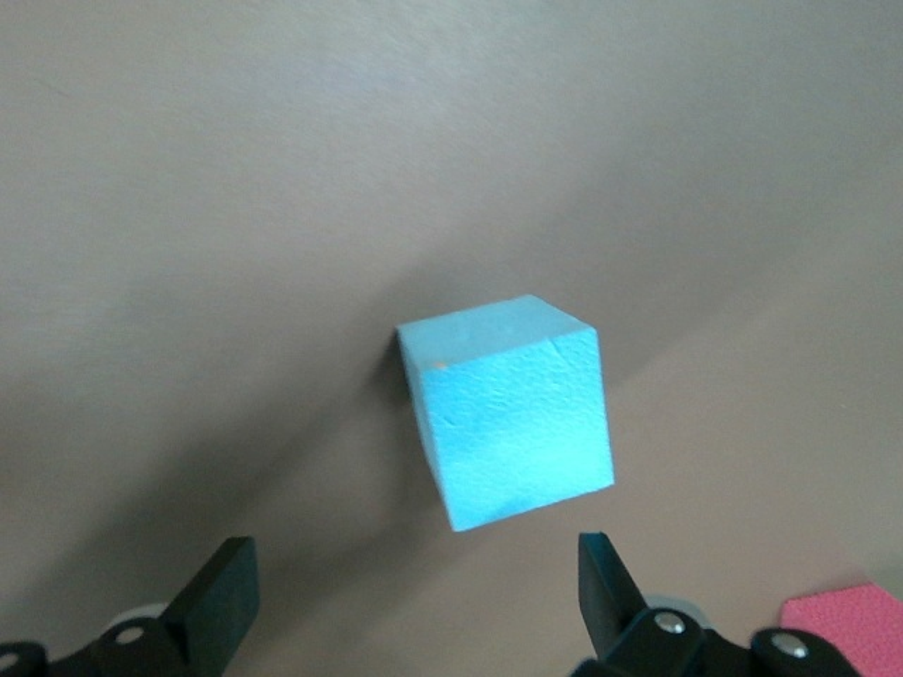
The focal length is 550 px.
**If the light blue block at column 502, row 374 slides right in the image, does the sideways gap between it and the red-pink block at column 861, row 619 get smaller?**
yes

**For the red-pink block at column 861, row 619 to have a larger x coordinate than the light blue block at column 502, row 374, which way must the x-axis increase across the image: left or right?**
right

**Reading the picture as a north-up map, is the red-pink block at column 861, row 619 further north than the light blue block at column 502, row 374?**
no

